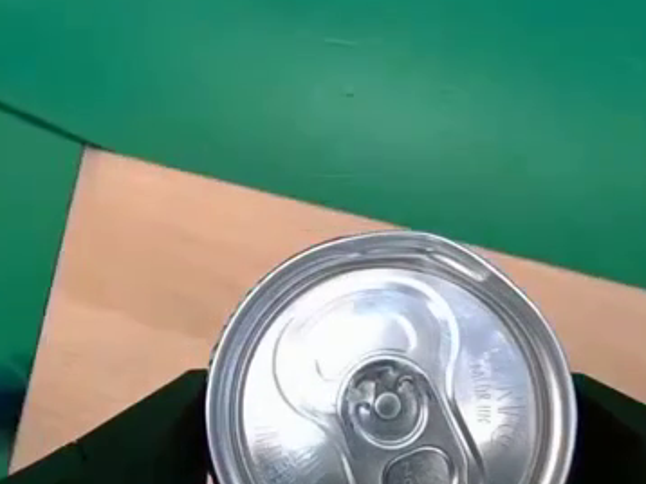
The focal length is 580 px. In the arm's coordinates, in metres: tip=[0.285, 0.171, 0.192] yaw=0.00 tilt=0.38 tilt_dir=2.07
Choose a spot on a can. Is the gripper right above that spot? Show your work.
Can: at (390, 405)
Where the gripper would land: (384, 396)
Error right in the picture ~ 0.003 m
Error up in the picture ~ 0.003 m
Picture right, in the arm's axes = (cos(yaw), sin(yaw)) = (cos(0.00), sin(0.00)) = (1.000, 0.000)
Picture up, in the arm's axes = (-sin(yaw), cos(yaw)) = (0.000, 1.000)
Move = error right * picture right + error up * picture up = 0.003 * (1.000, 0.000) + 0.003 * (0.000, 1.000) = (0.003, 0.003) m
Target = tip + move = (0.285, 0.171) + (0.003, 0.003) = (0.288, 0.174) m
Length of the move = sqrt(0.003**2 + 0.003**2) = 0.004 m
Lined up (within 0.02 m)? 0.004 < 0.02, so yes
